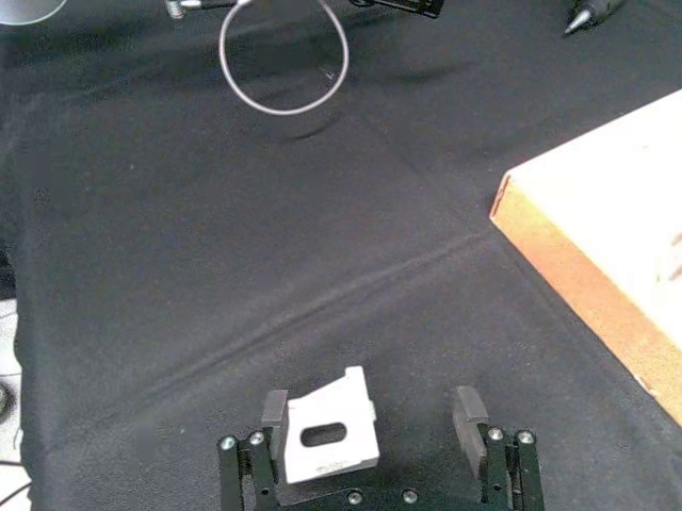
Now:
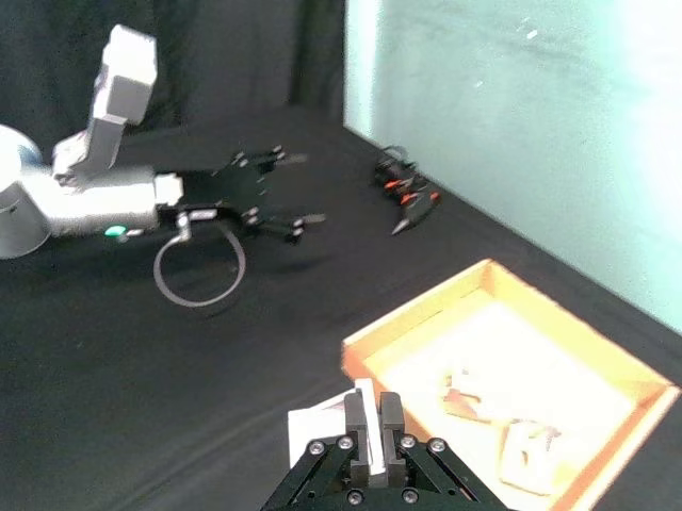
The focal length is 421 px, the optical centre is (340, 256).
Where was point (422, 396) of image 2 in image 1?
[618, 270]
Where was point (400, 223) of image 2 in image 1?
[577, 16]
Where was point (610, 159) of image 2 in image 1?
out of view
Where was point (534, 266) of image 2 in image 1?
out of view
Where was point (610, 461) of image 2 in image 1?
out of view
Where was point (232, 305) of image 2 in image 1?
[329, 123]
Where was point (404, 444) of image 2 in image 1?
on the gripper
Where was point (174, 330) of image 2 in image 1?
[250, 152]
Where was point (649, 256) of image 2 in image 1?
out of view
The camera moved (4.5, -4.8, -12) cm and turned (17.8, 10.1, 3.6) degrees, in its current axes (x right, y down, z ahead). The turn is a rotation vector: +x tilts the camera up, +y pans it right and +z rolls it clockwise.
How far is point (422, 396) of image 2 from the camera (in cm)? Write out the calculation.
Same point in image 1: (618, 270)
Lens distortion: small
With the camera's turn undone = (618, 270) rotated by (-17.8, -10.1, -3.6) degrees = (537, 384)
Parallax in x = 537 - 422 = 115 px
Pixels from centre = 537 - 340 = 197 px
Depth = (focal length * move right - pixels from centre * move ahead) / parallax = (421 * 4.5 - 197 * (-12)) / 115 = (1894.5 - (-2364)) / 115 = 4258.5 / 115 = 37.0 cm
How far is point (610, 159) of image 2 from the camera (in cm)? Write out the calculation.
Same point in image 1: out of view, so can't triangulate
Depth by eye ~ 69.2 cm
